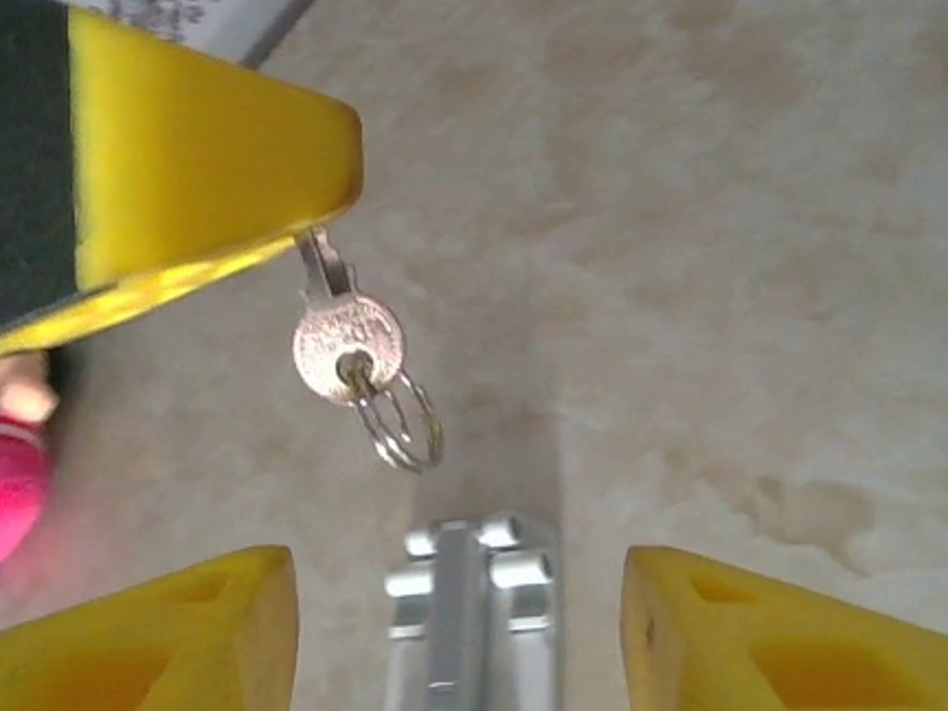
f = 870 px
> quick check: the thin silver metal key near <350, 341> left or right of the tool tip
Left.
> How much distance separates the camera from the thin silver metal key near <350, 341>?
About 128 mm.
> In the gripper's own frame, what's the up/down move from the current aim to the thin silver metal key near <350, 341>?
Up: 6 mm.
